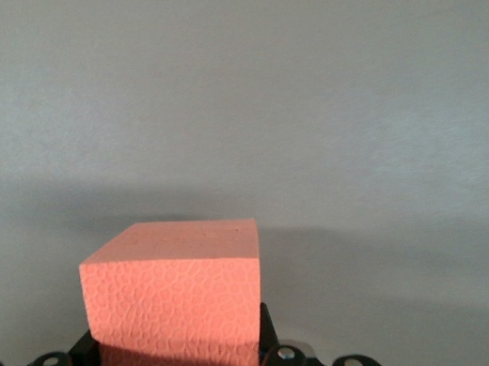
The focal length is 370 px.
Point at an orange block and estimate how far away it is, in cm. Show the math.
Pixel: (171, 289)
Edges: (88, 318), (259, 313)
Apparent size = √((259 − 88)² + (318 − 313)²) = 171 px
Physical size ≈ 5.7 cm
Depth = focal length × physical size / apparent size = 370 × 5.7 / 171 = 12.3 cm
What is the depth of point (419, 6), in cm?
22.5
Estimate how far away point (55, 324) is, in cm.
26.9
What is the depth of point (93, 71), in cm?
25.7
